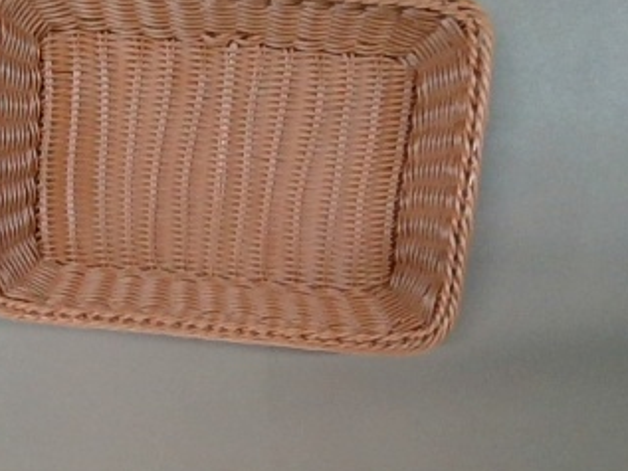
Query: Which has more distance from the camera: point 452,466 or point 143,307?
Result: point 452,466
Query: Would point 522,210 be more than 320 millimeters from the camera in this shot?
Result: Yes
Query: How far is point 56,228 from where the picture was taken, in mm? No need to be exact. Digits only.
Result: 509
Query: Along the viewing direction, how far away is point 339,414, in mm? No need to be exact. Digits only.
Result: 549
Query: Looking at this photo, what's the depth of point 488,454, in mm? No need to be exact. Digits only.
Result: 568
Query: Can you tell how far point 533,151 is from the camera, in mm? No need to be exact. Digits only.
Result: 555
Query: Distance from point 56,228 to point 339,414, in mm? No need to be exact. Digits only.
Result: 239
